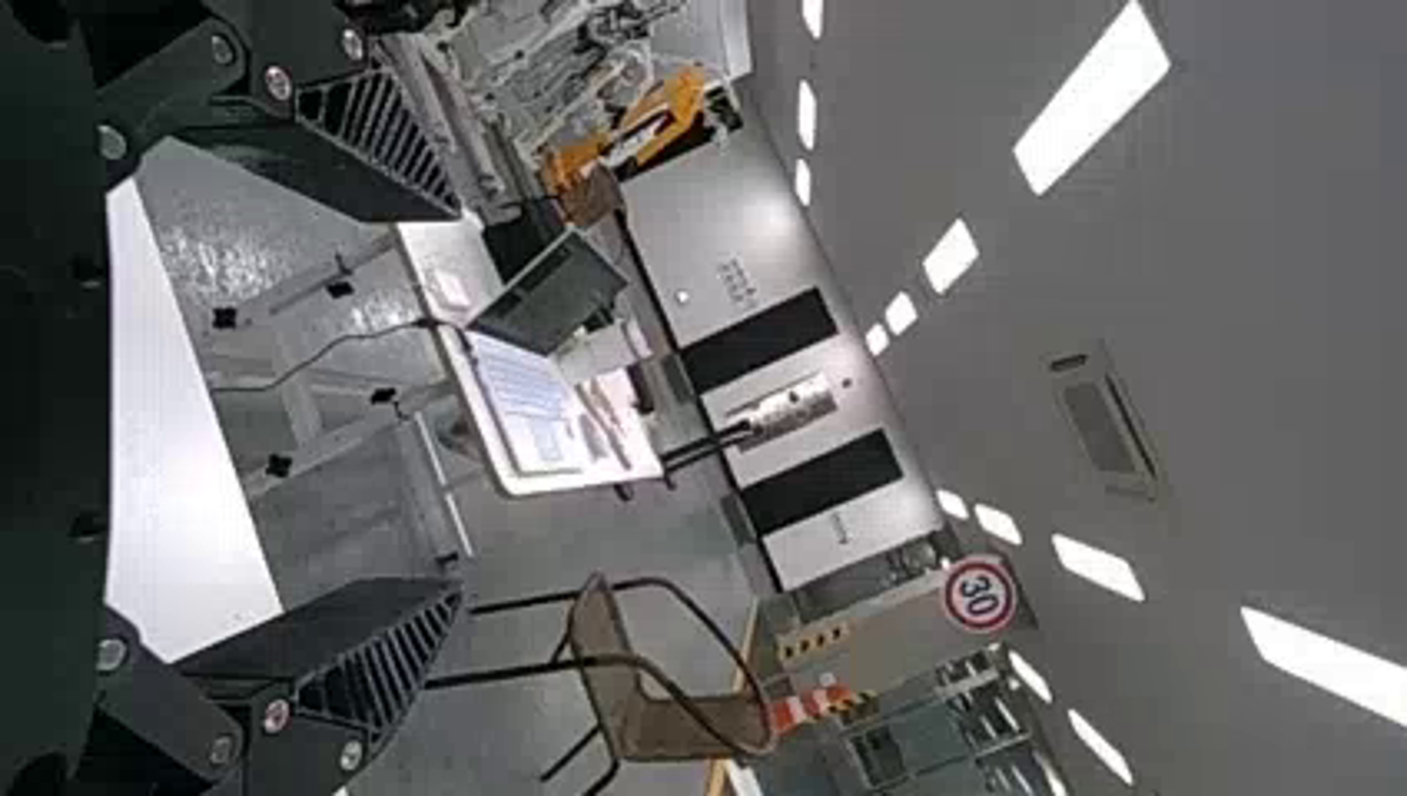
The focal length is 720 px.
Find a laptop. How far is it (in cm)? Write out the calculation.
Position in the image: (569, 286)
Opposite edges: (512, 341), (599, 254)
Size in pixels = sqrt((599 - 512)^2 + (341 - 254)^2) = 123 px
Real size: about 21.5 cm
Distance from the camera = focal length * real size / size in pixels = 720 * 21.5 / 123 = 125.9 cm
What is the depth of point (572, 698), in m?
2.606
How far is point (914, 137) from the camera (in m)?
4.899
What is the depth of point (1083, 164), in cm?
311.0
